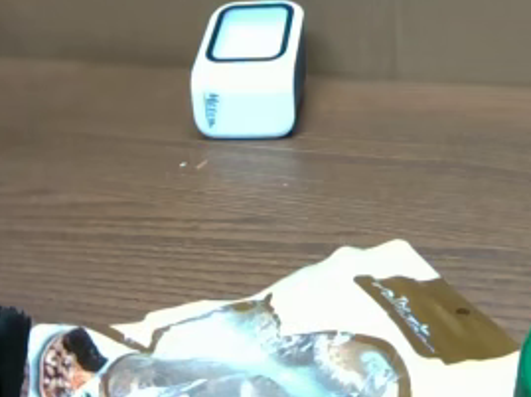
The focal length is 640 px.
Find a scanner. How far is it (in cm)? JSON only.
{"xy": [249, 68], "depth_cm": 54.7}
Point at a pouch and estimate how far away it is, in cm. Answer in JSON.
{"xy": [299, 358], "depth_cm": 30.4}
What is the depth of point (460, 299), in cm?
35.9
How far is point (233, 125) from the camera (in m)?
0.556
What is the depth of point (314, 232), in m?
0.432
